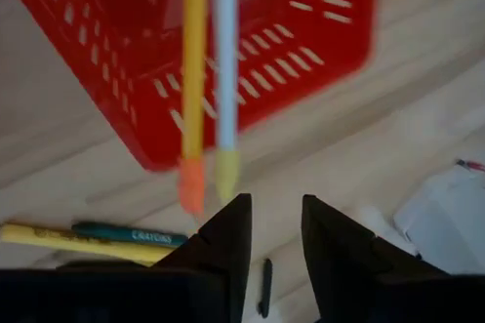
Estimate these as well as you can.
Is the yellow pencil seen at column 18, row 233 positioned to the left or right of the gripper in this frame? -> Left.
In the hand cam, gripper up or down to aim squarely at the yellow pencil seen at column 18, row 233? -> Down.
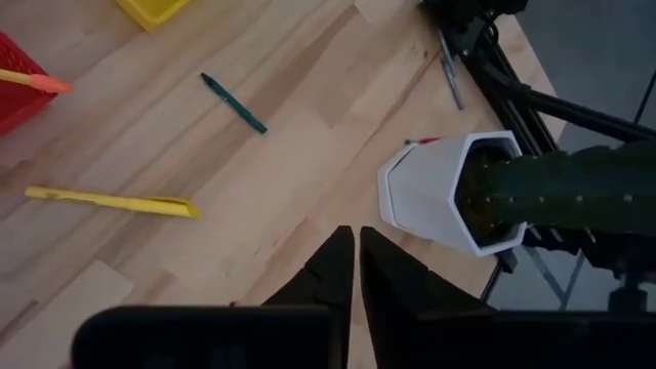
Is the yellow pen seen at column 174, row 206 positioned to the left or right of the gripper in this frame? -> Left.
